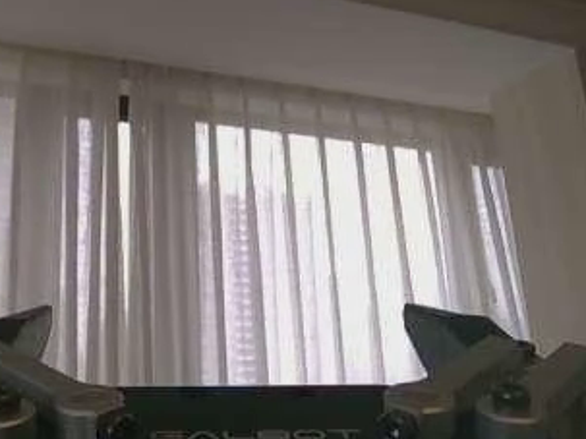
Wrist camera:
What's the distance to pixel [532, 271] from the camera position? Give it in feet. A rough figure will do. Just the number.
9
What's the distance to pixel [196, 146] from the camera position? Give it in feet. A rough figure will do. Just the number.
9
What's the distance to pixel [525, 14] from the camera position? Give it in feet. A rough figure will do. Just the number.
8
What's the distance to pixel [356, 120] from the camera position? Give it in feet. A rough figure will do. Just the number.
11
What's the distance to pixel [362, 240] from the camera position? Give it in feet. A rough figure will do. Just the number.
10
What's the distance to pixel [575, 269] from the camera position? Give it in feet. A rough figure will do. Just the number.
9
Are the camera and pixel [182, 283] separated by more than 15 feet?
No
